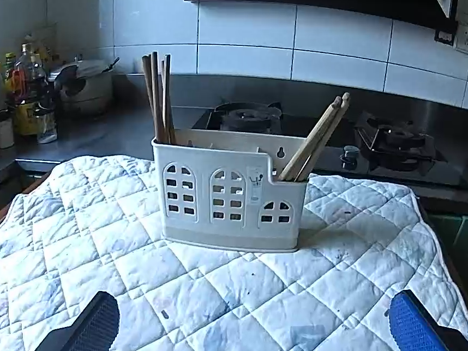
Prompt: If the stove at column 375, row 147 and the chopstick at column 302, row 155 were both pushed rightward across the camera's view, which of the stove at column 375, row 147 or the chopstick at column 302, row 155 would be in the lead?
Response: the stove

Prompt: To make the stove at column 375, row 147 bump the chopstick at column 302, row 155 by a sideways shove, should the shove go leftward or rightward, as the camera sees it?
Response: leftward

